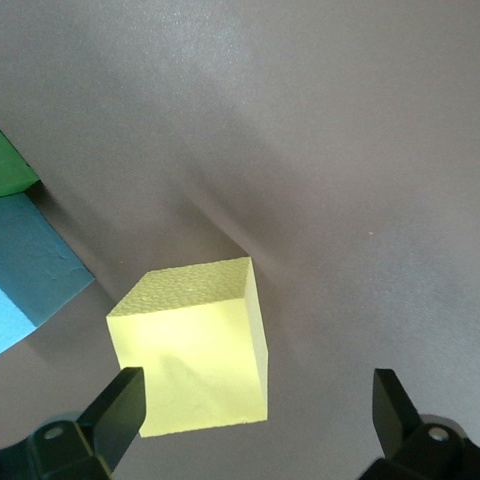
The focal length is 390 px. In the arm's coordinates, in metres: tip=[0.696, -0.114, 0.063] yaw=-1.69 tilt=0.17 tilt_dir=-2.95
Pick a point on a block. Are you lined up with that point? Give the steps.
Block: at (187, 325)
Where the gripper would land: (258, 378)
Gap right in the image ≈ -0.030 m
Gap up in the image ≈ 0.028 m
Image right, in the arm's axes = (cos(yaw), sin(yaw)) = (cos(-1.69), sin(-1.69)) = (-0.119, -0.993)
Image up, in the arm's axes = (-sin(yaw), cos(yaw)) = (0.993, -0.119)
Move = gap right × image right + gap up × image up = -0.030 × (-0.119, -0.993) + 0.028 × (0.993, -0.119) = (0.031, 0.026) m
Goal = tip + move = (0.696, -0.114) + (0.031, 0.026) = (0.727, -0.088) m
Distance to move = √(0.031² + 0.026²) = 0.040 m
Lined up (within 0.02 m)? 0.040 ≥ 0.02, so no
